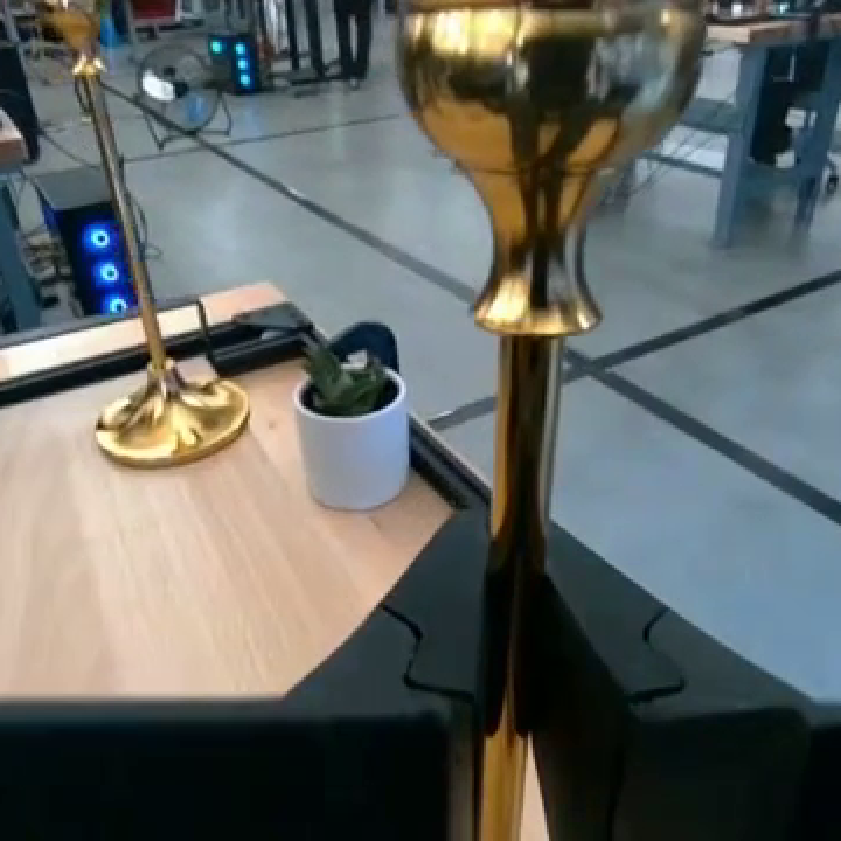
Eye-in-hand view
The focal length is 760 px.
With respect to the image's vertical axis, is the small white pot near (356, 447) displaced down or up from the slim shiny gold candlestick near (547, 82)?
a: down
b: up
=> a
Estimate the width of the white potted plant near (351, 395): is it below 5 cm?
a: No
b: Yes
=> a
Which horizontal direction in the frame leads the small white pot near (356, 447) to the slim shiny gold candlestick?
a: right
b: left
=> a
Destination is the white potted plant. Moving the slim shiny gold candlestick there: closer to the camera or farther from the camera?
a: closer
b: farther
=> b
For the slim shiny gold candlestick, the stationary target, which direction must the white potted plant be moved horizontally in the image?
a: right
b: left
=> a
